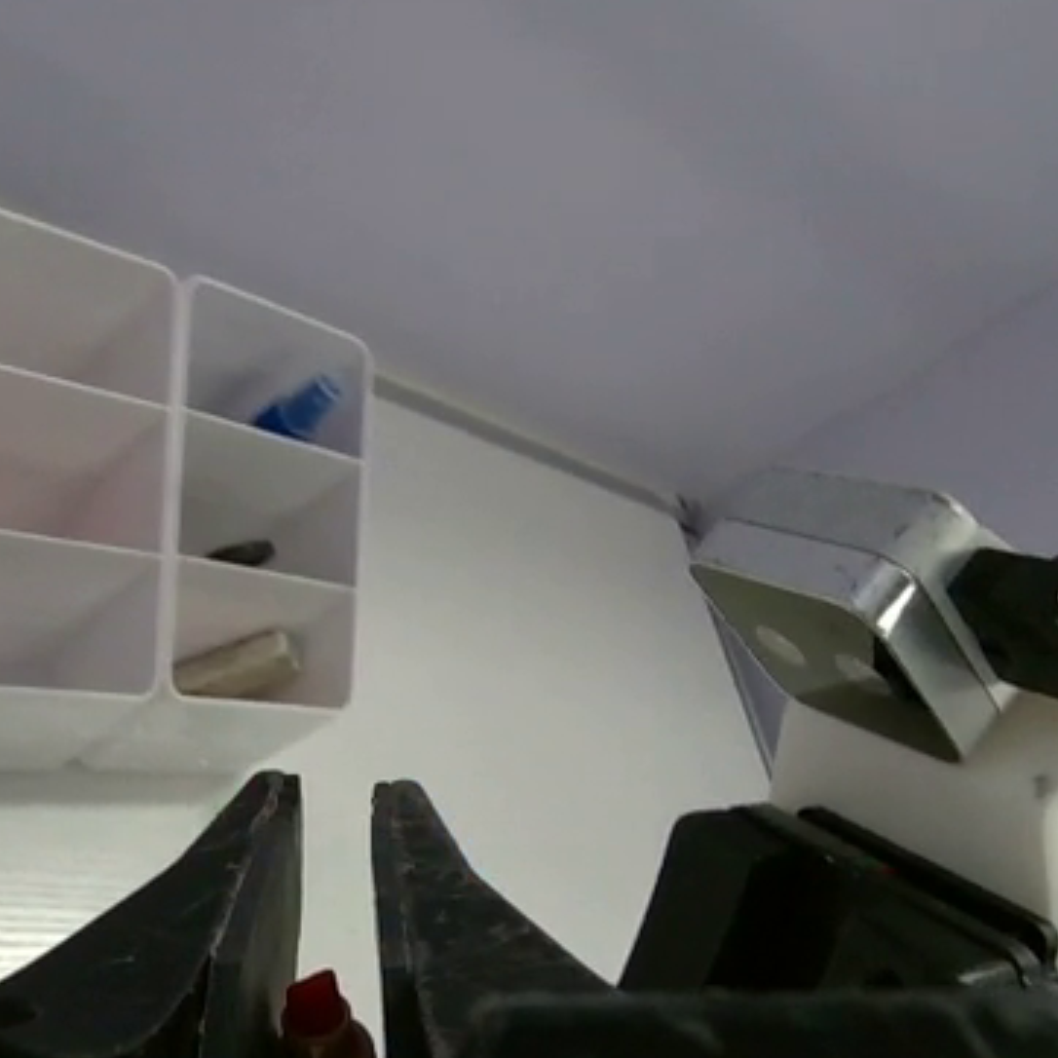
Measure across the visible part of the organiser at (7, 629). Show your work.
Actual span ≈ 19.0 cm
Edges: (73, 762), (98, 243)
Apparent span = √((98 - 73)² + (762 - 243)²) = 520 px
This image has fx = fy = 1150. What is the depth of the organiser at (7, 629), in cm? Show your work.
Depth = focal length × actual span / apparent span = 1150 × 19.0 / 520 = 42.0 cm
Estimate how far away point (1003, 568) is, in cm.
15.7
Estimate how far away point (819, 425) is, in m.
0.915
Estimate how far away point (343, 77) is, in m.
0.565
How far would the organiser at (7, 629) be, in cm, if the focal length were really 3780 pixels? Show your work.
Depth = focal length × actual span / apparent span = 3780 × 19.0 / 520 = 138.1 cm
